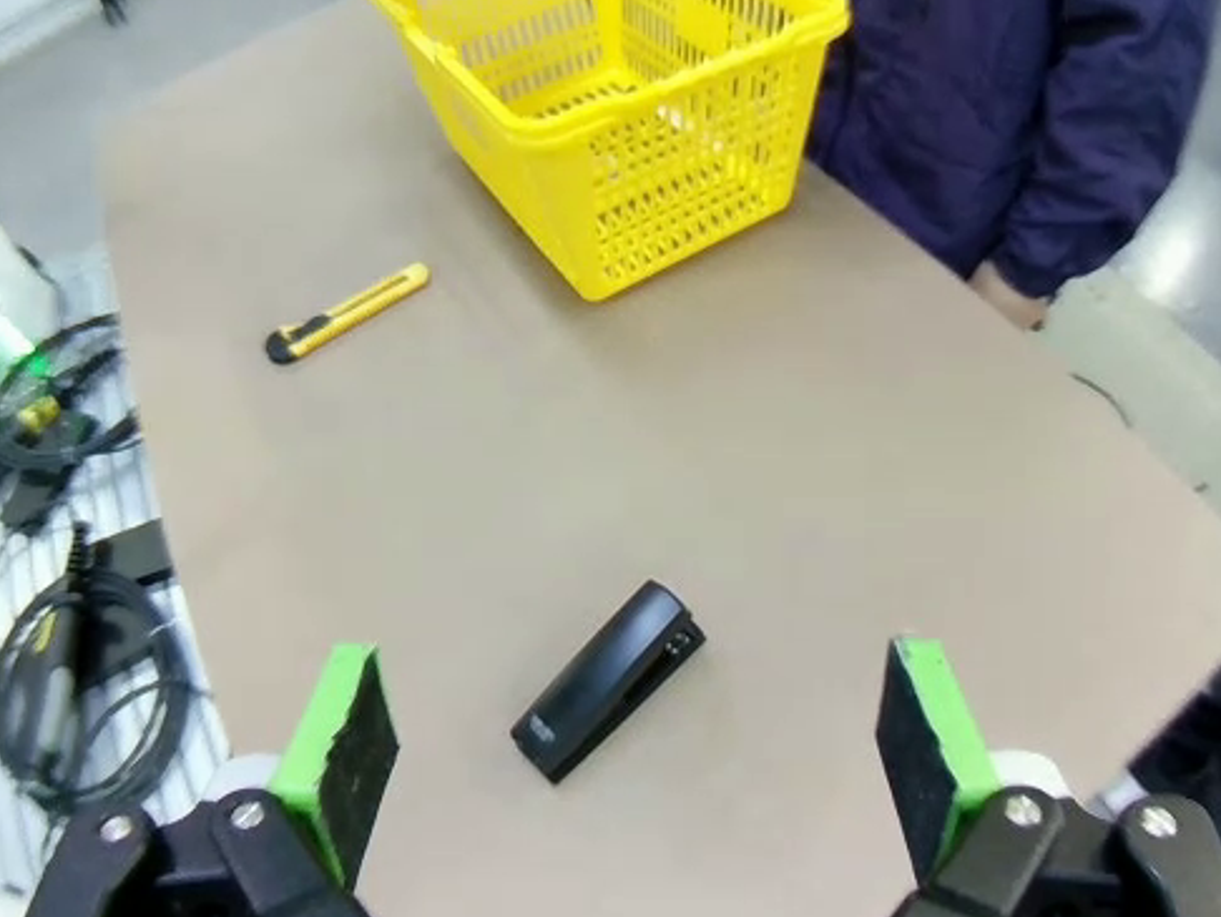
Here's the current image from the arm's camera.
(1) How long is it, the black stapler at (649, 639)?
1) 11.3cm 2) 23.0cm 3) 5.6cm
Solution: 1
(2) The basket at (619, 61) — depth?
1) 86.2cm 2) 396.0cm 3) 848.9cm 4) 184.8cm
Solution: 1
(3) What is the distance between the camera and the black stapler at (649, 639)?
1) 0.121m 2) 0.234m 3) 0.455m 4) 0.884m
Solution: 3
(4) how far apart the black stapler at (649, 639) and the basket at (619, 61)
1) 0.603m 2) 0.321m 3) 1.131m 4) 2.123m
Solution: 1
